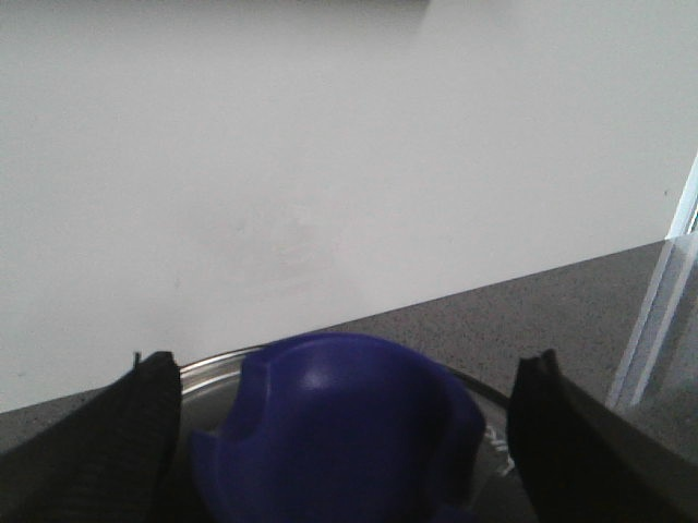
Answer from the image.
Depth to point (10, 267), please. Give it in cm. 31.9
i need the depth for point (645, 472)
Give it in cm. 7.3
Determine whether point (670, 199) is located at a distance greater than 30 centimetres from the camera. Yes
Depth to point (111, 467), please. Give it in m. 0.081
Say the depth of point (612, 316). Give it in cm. 51.7
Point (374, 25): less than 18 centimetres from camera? No
